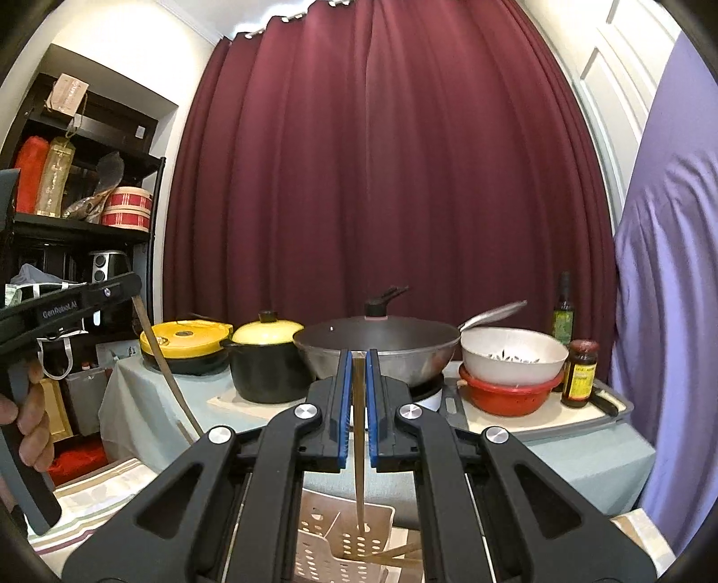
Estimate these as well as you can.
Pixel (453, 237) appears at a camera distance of 82 centimeters.
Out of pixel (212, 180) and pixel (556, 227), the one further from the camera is pixel (212, 180).
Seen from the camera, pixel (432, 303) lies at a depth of 83 centimeters.
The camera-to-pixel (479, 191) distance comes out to 77 centimeters.
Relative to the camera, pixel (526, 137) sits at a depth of 71 centimeters.
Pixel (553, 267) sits 72 centimeters from the camera.
